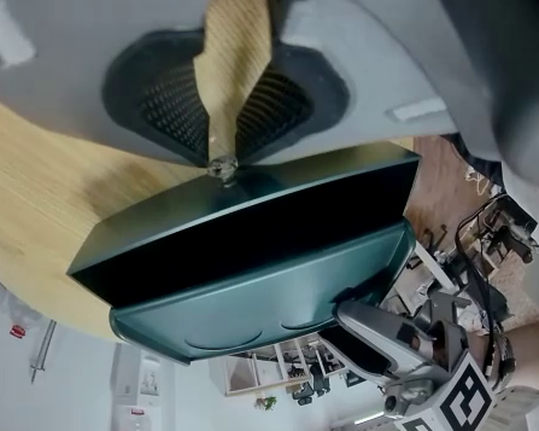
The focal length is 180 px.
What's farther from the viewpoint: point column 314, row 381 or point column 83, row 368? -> point column 314, row 381
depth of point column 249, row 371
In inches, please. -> 88.9
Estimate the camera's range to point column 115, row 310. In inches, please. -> 3.7
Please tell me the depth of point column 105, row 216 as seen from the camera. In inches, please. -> 4.8
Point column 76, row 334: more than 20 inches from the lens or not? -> Yep
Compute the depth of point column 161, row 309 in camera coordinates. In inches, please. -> 4.0
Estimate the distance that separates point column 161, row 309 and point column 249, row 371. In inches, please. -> 127.4
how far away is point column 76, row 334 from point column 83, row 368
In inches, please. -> 11.3
